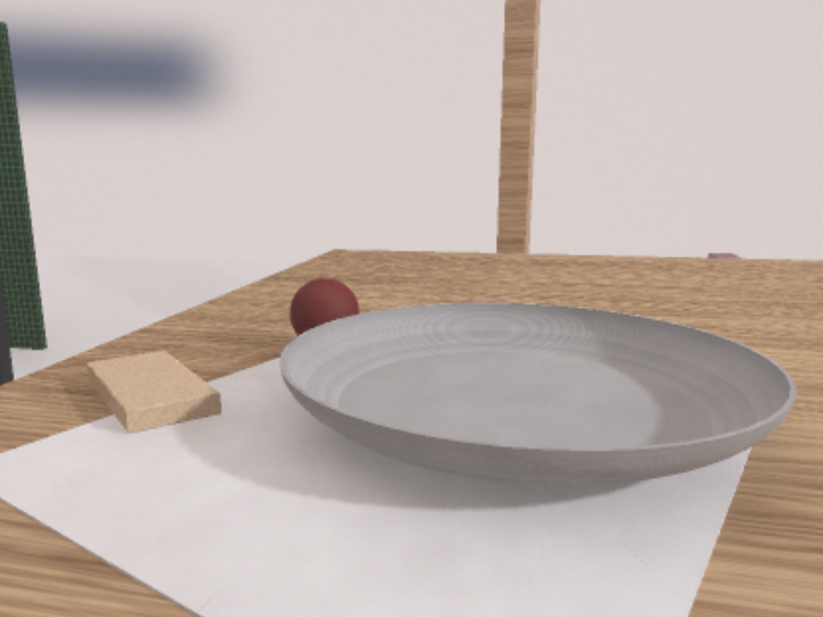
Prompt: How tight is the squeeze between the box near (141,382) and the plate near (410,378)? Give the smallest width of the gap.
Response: 41 millimetres

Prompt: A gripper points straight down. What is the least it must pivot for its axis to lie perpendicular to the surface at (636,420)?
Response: 0 deg

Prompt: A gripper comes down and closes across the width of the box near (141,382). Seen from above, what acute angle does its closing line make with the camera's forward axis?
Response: 53 deg

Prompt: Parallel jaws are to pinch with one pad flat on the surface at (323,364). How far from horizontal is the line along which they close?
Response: 51 deg

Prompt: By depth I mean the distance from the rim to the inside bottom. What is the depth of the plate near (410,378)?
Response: 29 millimetres

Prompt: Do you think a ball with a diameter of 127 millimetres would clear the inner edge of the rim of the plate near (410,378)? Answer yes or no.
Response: yes

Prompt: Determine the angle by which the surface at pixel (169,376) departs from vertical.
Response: 90 deg

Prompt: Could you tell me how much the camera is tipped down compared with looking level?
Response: 12 deg

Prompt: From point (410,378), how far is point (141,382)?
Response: 163 millimetres

